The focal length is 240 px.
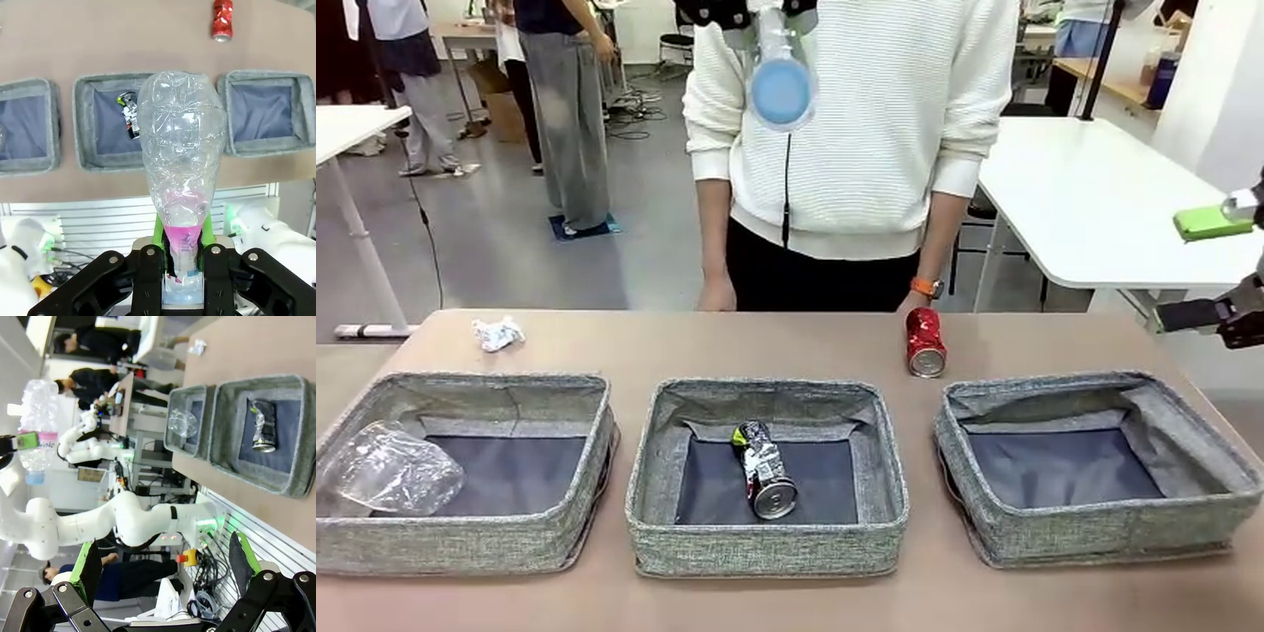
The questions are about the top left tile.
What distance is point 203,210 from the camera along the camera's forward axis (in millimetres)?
116

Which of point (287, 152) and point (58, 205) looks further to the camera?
point (58, 205)

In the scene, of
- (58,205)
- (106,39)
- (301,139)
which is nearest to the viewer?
(106,39)

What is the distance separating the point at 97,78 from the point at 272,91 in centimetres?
48.2

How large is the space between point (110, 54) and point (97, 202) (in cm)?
46.0

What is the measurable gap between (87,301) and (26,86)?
0.592 metres

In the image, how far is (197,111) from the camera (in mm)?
105

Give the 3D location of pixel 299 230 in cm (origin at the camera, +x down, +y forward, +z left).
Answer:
(64.1, 177.9, -124.5)

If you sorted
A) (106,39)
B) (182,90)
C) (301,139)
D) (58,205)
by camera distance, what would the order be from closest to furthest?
(182,90), (106,39), (301,139), (58,205)

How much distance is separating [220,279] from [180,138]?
63 mm

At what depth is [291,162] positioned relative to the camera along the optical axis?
2.230ft

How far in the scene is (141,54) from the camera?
22.67 inches

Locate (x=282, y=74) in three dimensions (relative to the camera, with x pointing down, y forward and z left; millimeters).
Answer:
(-229, 558, -332)

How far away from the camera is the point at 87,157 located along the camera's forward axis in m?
0.576

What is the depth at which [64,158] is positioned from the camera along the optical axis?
0.594 meters

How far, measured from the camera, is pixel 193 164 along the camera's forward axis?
110 mm

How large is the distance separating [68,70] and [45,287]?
760 mm

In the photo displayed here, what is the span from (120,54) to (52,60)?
0.179 metres

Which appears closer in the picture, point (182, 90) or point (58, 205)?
point (182, 90)

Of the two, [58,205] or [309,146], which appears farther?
[58,205]

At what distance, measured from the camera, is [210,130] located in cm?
10.9

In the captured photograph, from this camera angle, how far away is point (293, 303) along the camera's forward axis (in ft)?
0.227

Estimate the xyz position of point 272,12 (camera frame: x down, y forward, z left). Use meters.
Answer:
(-0.462, 0.592, -0.352)
